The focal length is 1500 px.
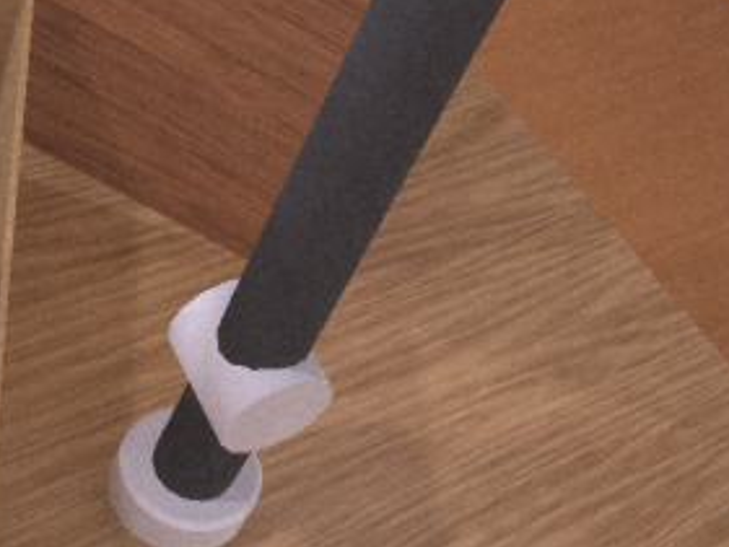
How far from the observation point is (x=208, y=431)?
882 millimetres

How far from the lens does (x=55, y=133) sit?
43.23 inches

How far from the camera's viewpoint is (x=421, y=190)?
1245mm

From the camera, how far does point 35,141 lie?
1.109m

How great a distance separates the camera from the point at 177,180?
3.582ft
